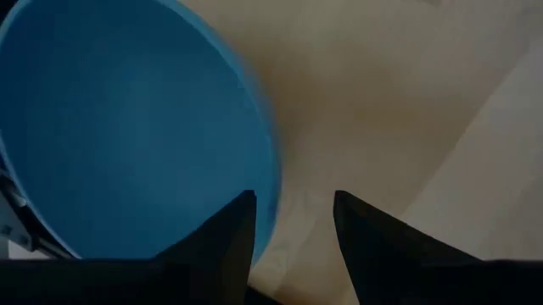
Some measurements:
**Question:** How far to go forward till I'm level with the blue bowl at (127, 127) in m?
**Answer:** 0.068 m

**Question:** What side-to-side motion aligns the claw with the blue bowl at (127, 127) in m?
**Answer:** Left 0.101 m

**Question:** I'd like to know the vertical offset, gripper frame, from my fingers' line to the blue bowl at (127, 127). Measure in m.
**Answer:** Up 0.014 m

